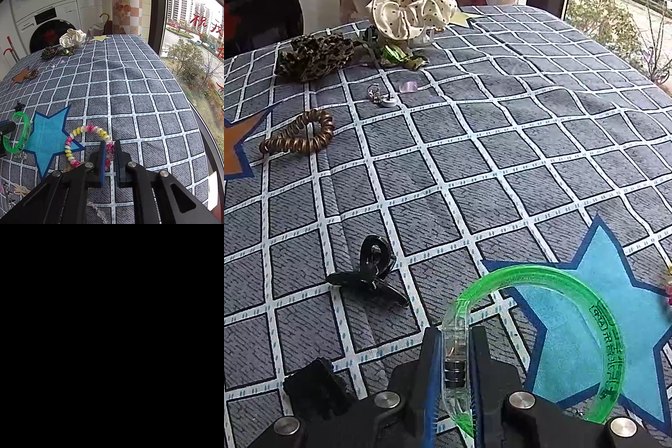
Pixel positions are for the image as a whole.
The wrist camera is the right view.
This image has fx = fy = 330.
> how far past the spot at column 481, row 415 is the tablecloth at pixel column 453, row 166, depth-wise
Use a full sentence.
The tablecloth at pixel column 453, row 166 sits deeper in the scene than the spot at column 481, row 415, by 147 mm.
> Range to the spot at column 351, row 130? Use a full sentence.
Relative to the camera, the spot at column 351, row 130 sits at a depth of 238 mm.
> Determine whether the spot at column 348, row 203 is positioned at a distance of less than 100 mm from the camera. Reply YES or NO.
NO.
> Looking at this photo, what's the depth of the spot at column 571, row 184? Use a full sentence.
Along the camera's viewing axis, the spot at column 571, row 184 is 212 mm out.
> Work out how far the spot at column 667, row 168 is from the camera's viewpoint. Use a full sentence.
The distance from the camera to the spot at column 667, row 168 is 232 mm.
> Find the distance between the spot at column 500, row 108 and the camera. Use a full sentence.
The spot at column 500, row 108 lies at roughly 262 mm from the camera.
